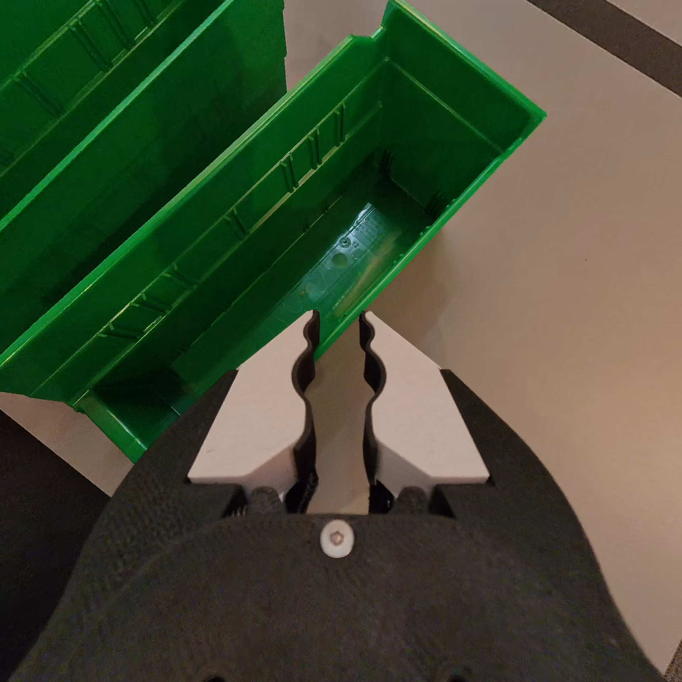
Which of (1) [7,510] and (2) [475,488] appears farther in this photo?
(1) [7,510]

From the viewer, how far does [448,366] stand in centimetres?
23.2

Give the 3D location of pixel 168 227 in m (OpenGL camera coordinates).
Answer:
(-0.083, 0.055, -0.138)

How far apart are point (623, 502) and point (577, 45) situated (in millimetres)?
405

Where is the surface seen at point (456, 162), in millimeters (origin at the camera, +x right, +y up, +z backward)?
(76, 118, -189)

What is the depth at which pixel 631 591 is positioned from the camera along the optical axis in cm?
21.2

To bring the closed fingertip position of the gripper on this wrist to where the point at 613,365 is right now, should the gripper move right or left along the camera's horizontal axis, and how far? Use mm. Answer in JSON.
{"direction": "right", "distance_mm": 221}

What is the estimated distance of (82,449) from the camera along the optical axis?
0.220m

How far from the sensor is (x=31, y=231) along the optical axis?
0.480 feet

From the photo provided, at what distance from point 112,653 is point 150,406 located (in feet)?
0.645

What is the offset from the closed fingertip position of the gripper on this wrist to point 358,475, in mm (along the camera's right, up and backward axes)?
(13, -118, -68)

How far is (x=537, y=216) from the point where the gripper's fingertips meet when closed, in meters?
0.216

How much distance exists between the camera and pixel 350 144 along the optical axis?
0.199 meters

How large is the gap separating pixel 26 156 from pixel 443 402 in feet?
1.001

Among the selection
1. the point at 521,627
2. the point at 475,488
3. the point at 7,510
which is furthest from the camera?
the point at 7,510

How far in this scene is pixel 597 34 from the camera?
0.270 metres

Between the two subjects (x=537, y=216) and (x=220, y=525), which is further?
(x=537, y=216)

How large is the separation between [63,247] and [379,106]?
0.705 feet

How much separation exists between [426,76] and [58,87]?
235 mm

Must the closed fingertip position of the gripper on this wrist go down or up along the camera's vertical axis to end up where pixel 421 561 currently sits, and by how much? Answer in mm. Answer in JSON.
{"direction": "down", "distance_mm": 51}

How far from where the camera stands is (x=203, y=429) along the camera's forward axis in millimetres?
73

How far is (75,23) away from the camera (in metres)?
0.175

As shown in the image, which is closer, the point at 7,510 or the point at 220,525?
the point at 220,525

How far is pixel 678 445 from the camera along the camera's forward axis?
226mm

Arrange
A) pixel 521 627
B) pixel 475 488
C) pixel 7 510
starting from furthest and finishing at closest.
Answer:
pixel 7 510
pixel 475 488
pixel 521 627

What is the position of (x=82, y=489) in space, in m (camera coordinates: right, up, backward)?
(-0.197, -0.113, -0.219)

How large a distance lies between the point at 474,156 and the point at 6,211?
12.69 inches
